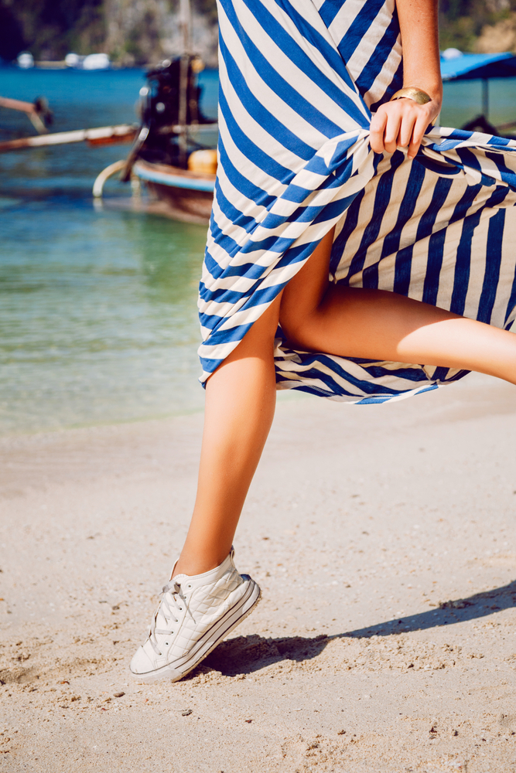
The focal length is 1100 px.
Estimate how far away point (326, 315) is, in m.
1.834
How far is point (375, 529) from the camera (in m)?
2.495
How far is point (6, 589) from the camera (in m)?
2.301
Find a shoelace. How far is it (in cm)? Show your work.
Pixel: (166, 612)
Edge pixels: (152, 648), (177, 583)
Apparent size = sqrt((177 - 152)^2 + (648 - 583)^2) = 70 px
Real size ≈ 11.8 cm
Depth = focal length * real size / apparent size = 1100 * 11.8 / 70 = 185.4 cm
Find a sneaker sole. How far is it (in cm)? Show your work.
Pixel: (208, 638)
Edge pixels: (145, 683), (261, 594)
Apparent size = sqrt((261 - 145)^2 + (683 - 594)^2) = 146 px
Real size ≈ 24.6 cm
Depth = focal length * real size / apparent size = 1100 * 24.6 / 146 = 185.3 cm
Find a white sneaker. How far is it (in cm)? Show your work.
Pixel: (193, 621)
Edge pixels: (136, 678), (240, 574)
Apparent size = sqrt((240 - 136)^2 + (678 - 574)^2) = 147 px
Real size ≈ 24.4 cm
Depth = focal length * real size / apparent size = 1100 * 24.4 / 147 = 182.6 cm
